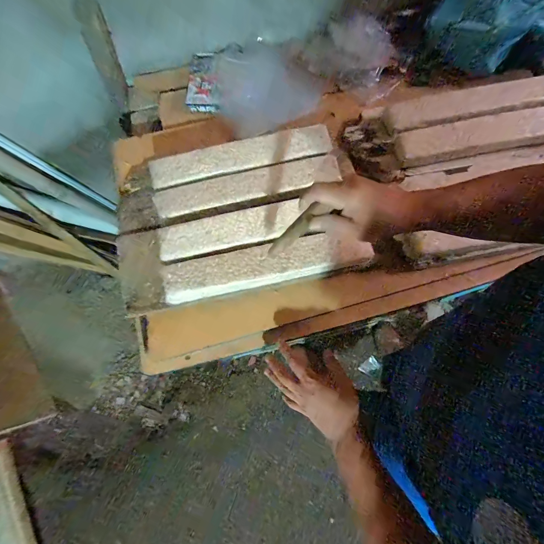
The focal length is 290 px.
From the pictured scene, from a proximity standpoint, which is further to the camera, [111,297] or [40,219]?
[111,297]

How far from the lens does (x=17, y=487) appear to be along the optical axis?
1.190 m

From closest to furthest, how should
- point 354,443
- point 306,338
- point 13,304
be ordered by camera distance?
point 354,443 → point 306,338 → point 13,304

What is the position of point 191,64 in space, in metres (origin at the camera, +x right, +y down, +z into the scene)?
(-0.205, -0.527, 0.726)

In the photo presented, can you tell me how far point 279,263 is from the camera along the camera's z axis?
505 millimetres

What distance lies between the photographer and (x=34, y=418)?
1.345 metres

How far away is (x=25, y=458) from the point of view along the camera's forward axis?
1.290 meters

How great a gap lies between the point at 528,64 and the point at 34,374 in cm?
223.7

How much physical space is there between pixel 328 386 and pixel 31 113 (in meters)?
1.061

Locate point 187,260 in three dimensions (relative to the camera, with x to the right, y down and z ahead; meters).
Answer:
(-0.151, -0.021, 0.514)

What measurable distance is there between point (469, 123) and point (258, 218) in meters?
0.486

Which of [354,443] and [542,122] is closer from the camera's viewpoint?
[354,443]

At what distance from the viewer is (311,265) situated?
50.1 centimetres

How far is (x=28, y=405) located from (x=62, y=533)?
22.41 inches

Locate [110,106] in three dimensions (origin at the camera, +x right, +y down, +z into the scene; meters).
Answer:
(-0.487, -0.500, 0.864)

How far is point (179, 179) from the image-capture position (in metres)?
0.575

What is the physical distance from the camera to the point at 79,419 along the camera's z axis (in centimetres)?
149.4

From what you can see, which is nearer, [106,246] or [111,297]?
[106,246]

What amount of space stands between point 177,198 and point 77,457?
1585mm

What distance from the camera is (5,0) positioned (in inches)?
24.65

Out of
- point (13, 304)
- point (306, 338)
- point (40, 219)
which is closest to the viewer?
point (306, 338)

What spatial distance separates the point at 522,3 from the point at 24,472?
2373mm

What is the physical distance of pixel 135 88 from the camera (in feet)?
2.427
